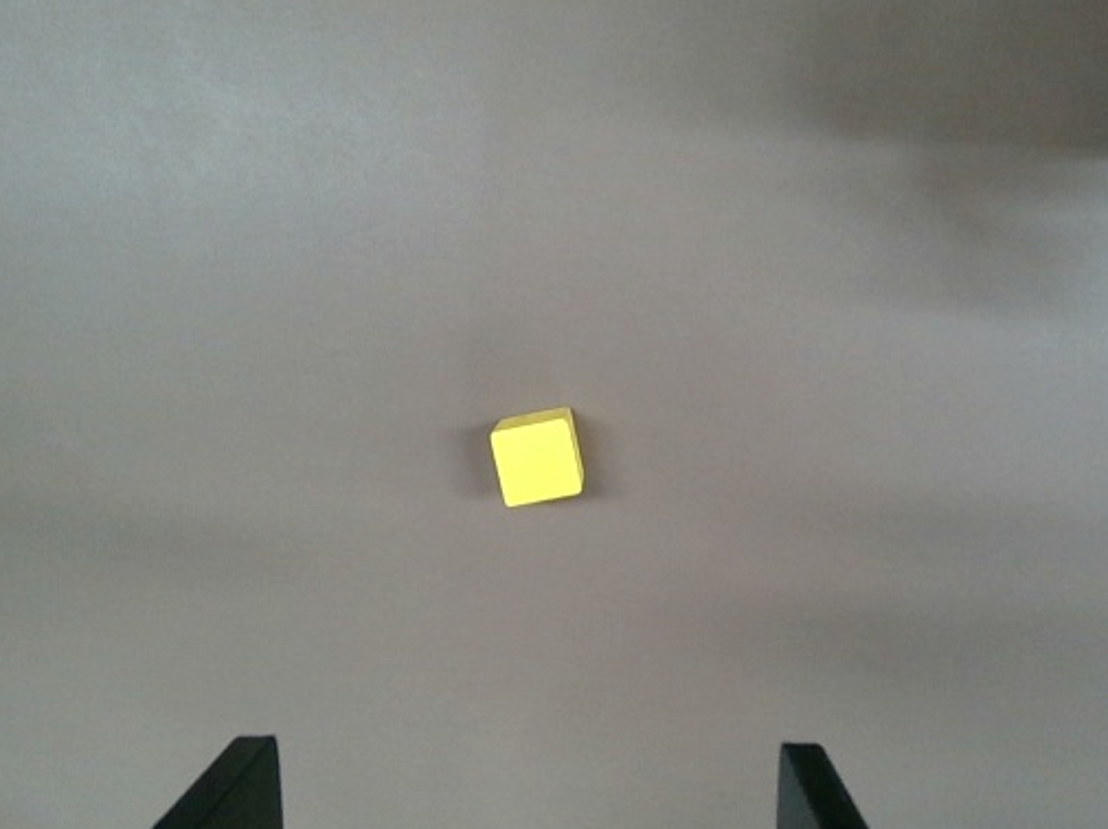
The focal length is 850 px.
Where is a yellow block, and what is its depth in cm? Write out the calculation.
Position in the image: (532, 446)
Edges: (529, 416), (546, 500)
Size in pixels = sqrt((546 - 529)^2 + (500 - 416)^2) = 86 px
Real size: about 5.4 cm
Depth = focal length * real size / size in pixels = 850 * 5.4 / 86 = 53.4 cm
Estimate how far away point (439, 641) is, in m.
0.609
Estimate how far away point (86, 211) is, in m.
0.546
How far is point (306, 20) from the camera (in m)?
0.519
